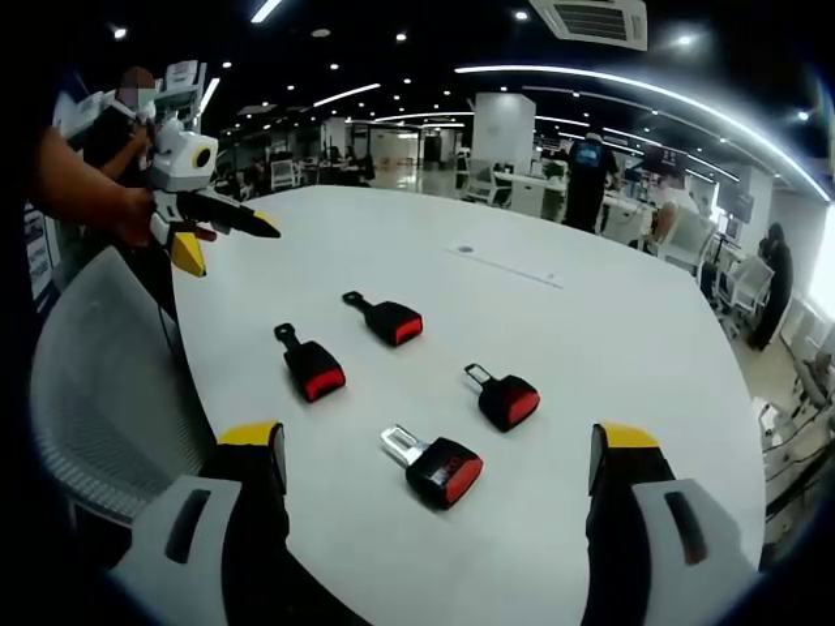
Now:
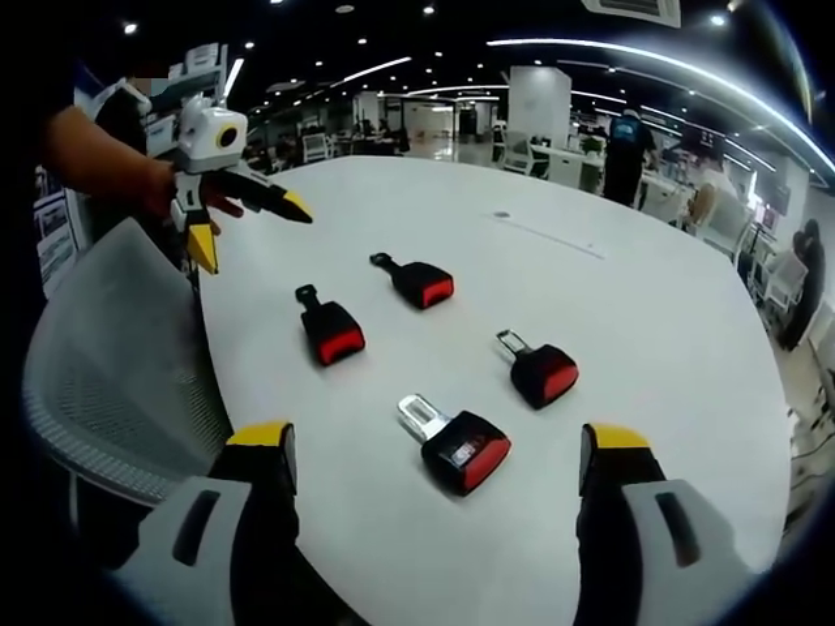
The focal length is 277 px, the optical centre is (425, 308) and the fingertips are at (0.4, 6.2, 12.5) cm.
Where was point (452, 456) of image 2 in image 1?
[433, 476]
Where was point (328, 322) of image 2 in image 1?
[309, 361]
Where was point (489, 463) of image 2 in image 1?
[466, 480]
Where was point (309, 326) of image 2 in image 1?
[292, 365]
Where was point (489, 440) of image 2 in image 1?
[464, 460]
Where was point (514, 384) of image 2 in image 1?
[482, 411]
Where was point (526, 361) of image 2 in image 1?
[492, 391]
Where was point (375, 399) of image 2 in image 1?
[358, 431]
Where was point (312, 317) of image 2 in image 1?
[294, 356]
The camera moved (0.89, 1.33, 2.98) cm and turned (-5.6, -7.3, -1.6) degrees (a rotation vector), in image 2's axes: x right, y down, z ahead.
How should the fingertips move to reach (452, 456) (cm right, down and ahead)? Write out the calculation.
Same point in image 1: (433, 476)
Lens distortion: too large to triangulate
Estimated depth ≈ 16.5 cm
Right of the camera ≈ 1.8 cm
Down from the camera ≈ 9.8 cm
Offset = (right, down, depth) - fingertips = (1.8, 9.8, 16.5) - (0.4, 6.2, 12.5) = (1.4, 3.6, 4.0) cm
Between the fingers? no
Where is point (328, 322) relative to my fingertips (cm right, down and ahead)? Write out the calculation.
Same point in image 1: (309, 361)
Lens distortion: too large to triangulate
Estimated depth ≈ 27.6 cm
Right of the camera ≈ -10.2 cm
Down from the camera ≈ 1.5 cm
Offset = (right, down, depth) - fingertips = (-10.2, 1.5, 27.6) - (0.4, 6.2, 12.5) = (-10.6, -4.7, 15.1) cm
Between the fingers? no
